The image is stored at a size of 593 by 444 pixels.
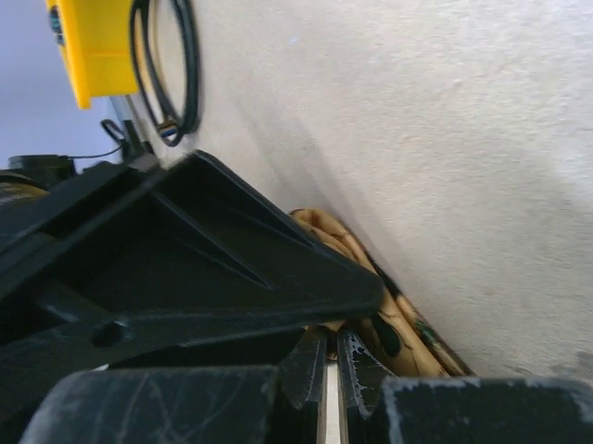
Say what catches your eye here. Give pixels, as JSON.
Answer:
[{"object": "tie folds", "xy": [396, 333]}]

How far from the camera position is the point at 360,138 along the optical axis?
0.14m

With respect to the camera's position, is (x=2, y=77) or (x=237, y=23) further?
(x=2, y=77)

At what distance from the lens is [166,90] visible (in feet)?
1.20

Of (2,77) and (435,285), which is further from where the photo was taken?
(2,77)

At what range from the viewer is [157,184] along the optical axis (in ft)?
0.43

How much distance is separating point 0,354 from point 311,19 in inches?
5.47

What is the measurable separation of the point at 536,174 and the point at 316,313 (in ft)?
0.24

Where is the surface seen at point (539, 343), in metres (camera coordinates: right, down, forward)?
(0.060, 0.030, 0.093)

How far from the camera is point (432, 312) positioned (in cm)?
12.4

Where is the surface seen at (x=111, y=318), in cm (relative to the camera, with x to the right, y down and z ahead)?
(-4.5, 2.4, 10.3)

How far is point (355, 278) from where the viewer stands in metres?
0.13

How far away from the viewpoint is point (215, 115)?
0.27 metres

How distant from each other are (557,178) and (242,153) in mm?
184

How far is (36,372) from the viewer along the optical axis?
0.307 ft

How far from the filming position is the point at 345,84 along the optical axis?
0.14 metres

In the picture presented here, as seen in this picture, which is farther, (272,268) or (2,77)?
(2,77)

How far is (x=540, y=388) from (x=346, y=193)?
4.93 inches
